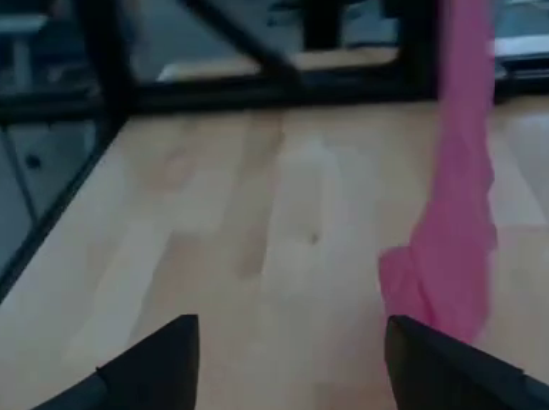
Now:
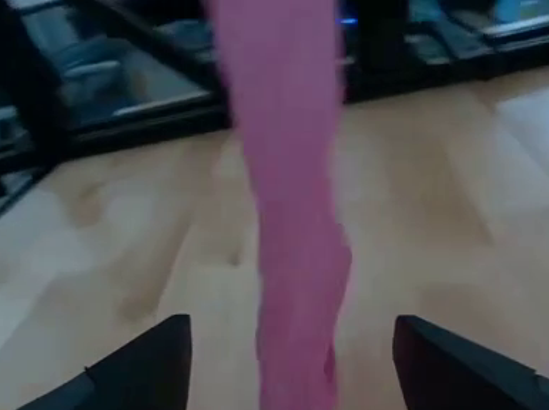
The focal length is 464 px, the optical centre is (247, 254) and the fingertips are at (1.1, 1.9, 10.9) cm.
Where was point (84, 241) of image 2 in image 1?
[186, 204]
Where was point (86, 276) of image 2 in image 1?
[198, 238]
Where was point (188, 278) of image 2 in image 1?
[281, 249]
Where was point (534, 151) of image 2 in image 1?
[525, 175]
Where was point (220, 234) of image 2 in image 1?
[298, 214]
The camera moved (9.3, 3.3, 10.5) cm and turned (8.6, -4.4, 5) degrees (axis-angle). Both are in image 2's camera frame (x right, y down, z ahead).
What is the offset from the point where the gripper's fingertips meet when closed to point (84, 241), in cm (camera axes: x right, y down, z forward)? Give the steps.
Match in image 1: (186, 204)
Lens distortion: small
Corrected for the turn = (186, 204) rotated by (-8.6, 4.4, -5) degrees = (221, 278)
Disparity in x = 221 - 84 = 137 px
Pixels from centre = 221 - 247 = -26 px
Depth = (focal length * move right - pixels from centre * move ahead) / disparity = (464 * 9.3 - (-26) * 10.5) / 137 = (4315.2 - (-273)) / 137 = 4588.2 / 137 = 33.5 cm
Right of the camera = (x - centre x) * depth / focal length = (84 - 247) * 33.5 / 464 = -11.8 cm
Down from the camera = (y - centre y) * depth / focal length = (241 - 254) * 33.5 / 464 = -0.9 cm
From the fingertips = (right, down, depth) - fingertips = (-11.8, -0.9, 33.5) - (1.1, 1.9, 10.9) = (-12.9, -2.8, 22.6) cm
Between the fingers? no
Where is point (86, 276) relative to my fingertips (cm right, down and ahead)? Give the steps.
Match in image 1: (198, 238)
Lens distortion: small
Corrected for the turn = (198, 238) rotated by (-8.6, 4.4, -5) degrees = (235, 311)
Disparity in x = 235 - 86 = 149 px
Pixels from centre = 235 - 247 = -12 px
Depth = (focal length * move right - pixels from centre * move ahead) / disparity = (464 * 9.3 - (-12) * 10.5) / 149 = (4315.2 - (-126)) / 149 = 4441.2 / 149 = 29.8 cm
Right of the camera = (x - centre x) * depth / focal length = (86 - 247) * 29.8 / 464 = -10.3 cm
Down from the camera = (y - centre y) * depth / focal length = (276 - 254) * 29.8 / 464 = 1.4 cm
From the fingertips = (right, down, depth) - fingertips = (-10.3, 1.4, 29.8) - (1.1, 1.9, 10.9) = (-11.4, -0.5, 18.9) cm
Between the fingers? no
